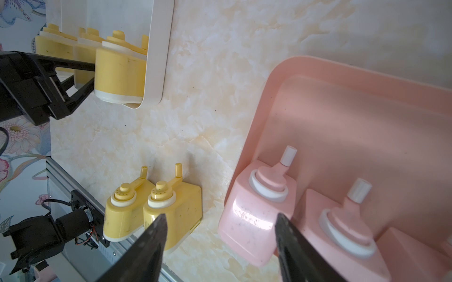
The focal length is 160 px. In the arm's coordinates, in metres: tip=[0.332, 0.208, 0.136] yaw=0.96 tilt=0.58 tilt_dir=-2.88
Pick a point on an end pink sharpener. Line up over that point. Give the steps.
End pink sharpener: at (264, 189)
Where the gripper would land: (245, 193)
Offset right in the image ≈ 0.015 m
Offset up in the image ≈ 0.005 m
Image right, in the arm's axes = (cos(yaw), sin(yaw)) = (cos(0.96), sin(0.96)) = (0.574, 0.819)
Image up, in the arm's axes = (-sin(yaw), cos(yaw)) = (-0.819, 0.574)
Move = offset right × image right + offset up × image up = 0.015 × (0.574, 0.819) + 0.005 × (-0.819, 0.574) = (0.005, 0.015) m
Goal = tip + move = (0.332, 0.208) + (0.005, 0.015) = (0.337, 0.223) m
Distance to move = √(0.005² + 0.015²) = 0.016 m
Lined up before the move (within 0.02 m)? 0.016 < 0.02, so yes
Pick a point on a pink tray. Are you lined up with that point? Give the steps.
Pink tray: at (366, 123)
Where the gripper would land: (245, 193)
Offset right in the image ≈ 0.097 m
Offset up in the image ≈ 0.055 m
Image right, in the arm's axes = (cos(yaw), sin(yaw)) = (cos(0.96), sin(0.96)) = (0.574, 0.819)
Image up, in the arm's axes = (-sin(yaw), cos(yaw)) = (-0.819, 0.574)
Move = offset right × image right + offset up × image up = 0.097 × (0.574, 0.819) + 0.055 × (-0.819, 0.574) = (0.011, 0.111) m
Goal = tip + move = (0.332, 0.208) + (0.011, 0.111) = (0.343, 0.319) m
Distance to move = √(0.011² + 0.111²) = 0.112 m
Lined up (within 0.02 m)? 0.112 ≥ 0.02, so no
